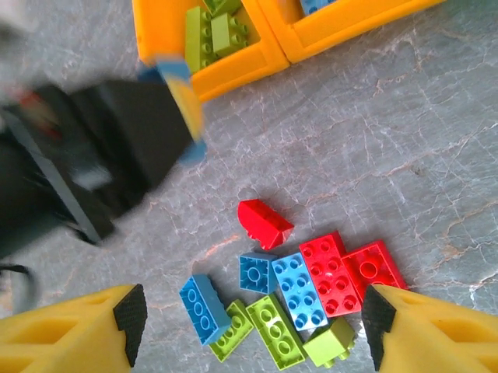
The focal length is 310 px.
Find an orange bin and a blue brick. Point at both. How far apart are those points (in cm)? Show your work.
Orange bin: at (303, 36), depth ~ 23.3 cm
Blue brick: at (210, 318), depth ~ 30.4 cm
Offset in the image plane ~ 26.1 cm
Depth offset = 30.4 - 23.3 = 7.1 cm
Distance = sqrt(offset in the image plane**2 + depth offset**2) = sqrt(26.1**2 + 7.1**2) = 27.0 cm
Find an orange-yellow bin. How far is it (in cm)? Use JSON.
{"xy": [159, 19], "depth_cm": 29.1}
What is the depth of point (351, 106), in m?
0.256
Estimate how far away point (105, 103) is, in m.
0.136
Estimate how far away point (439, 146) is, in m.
0.224
